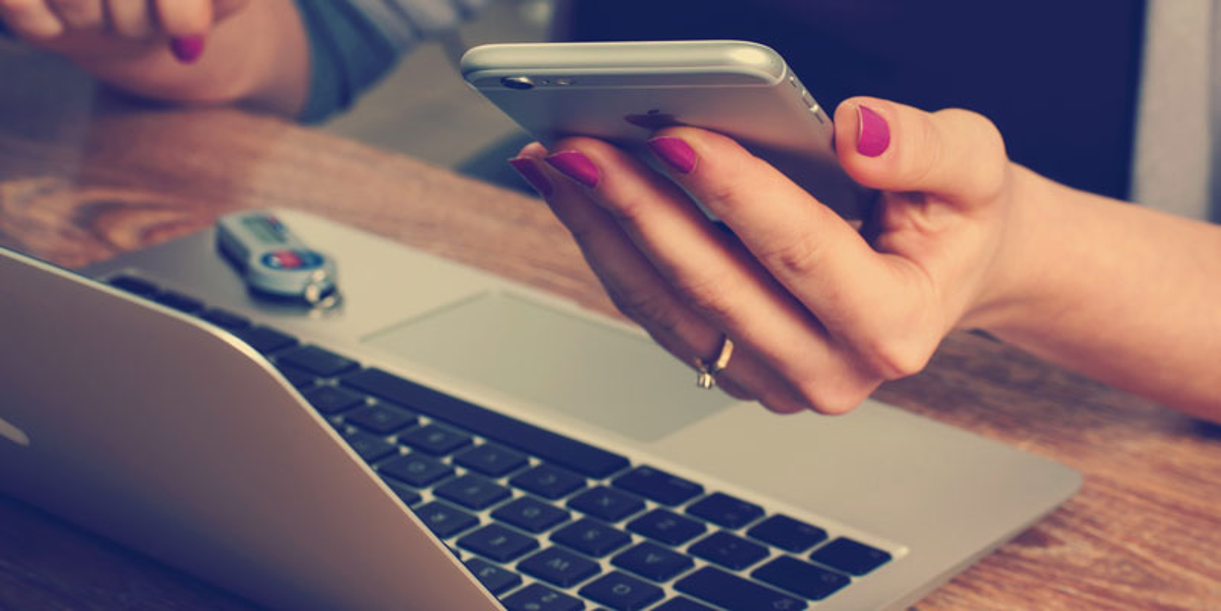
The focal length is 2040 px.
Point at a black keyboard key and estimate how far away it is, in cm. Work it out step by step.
Pixel: (490, 425)
Endpoints: (347, 376), (624, 468)
Apparent size = sqrt((624 - 347)^2 + (468 - 376)^2) = 292 px
Physical size ≈ 7.4 cm
Depth = focal length * physical size / apparent size = 2040 * 7.4 / 292 = 51.7 cm
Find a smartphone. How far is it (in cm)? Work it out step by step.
Pixel: (669, 98)
Endpoints: (464, 58), (831, 135)
Apparent size = sqrt((831 - 464)^2 + (135 - 58)^2) = 375 px
Physical size ≈ 8.0 cm
Depth = focal length * physical size / apparent size = 2040 * 8.0 / 375 = 43.5 cm
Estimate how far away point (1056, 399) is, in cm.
59.9
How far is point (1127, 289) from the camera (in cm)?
58.3
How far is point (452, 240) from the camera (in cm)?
68.0
